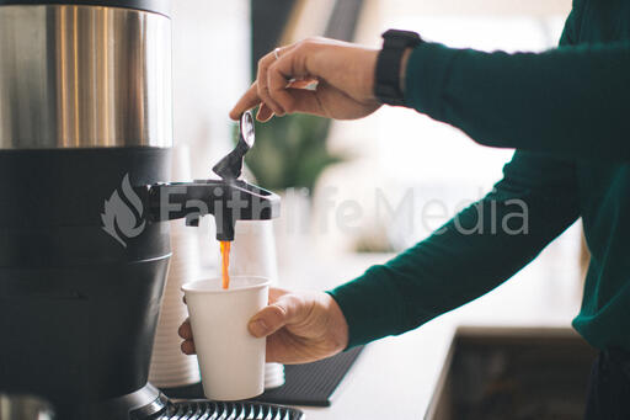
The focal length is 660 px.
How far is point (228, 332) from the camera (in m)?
0.73
